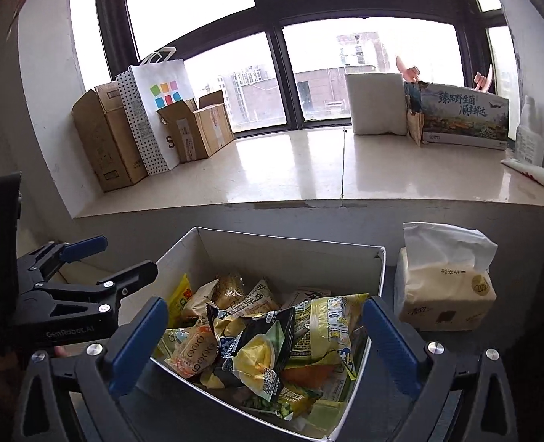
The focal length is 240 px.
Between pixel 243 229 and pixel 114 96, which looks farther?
pixel 114 96

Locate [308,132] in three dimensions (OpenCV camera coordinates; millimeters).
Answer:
(125, -296, 740)

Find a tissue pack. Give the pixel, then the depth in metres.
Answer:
(446,288), 0.213 metres

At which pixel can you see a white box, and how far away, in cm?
(286, 252), 30.8 cm

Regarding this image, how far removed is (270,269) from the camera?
33.6cm

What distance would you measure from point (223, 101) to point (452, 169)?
799 millimetres

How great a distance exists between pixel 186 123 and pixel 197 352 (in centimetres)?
67.7

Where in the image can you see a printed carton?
(465, 120)

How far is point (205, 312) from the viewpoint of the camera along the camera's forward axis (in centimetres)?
25.9

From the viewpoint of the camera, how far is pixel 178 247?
34.3 centimetres

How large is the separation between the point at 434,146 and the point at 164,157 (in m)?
0.806

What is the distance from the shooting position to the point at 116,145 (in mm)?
634

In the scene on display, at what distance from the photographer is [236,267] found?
0.371 m

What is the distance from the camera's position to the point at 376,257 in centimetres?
25.1

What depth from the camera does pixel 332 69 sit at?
2.273 feet

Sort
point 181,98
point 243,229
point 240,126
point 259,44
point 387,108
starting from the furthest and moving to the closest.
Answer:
point 240,126 → point 181,98 → point 259,44 → point 387,108 → point 243,229

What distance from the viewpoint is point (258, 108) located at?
85.9cm

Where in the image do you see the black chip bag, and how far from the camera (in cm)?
[255, 343], 19.5 cm

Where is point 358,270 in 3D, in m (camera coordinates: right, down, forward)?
(0.106, 0.060, 0.269)

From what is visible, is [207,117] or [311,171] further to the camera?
[207,117]

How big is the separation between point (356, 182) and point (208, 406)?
40.2cm
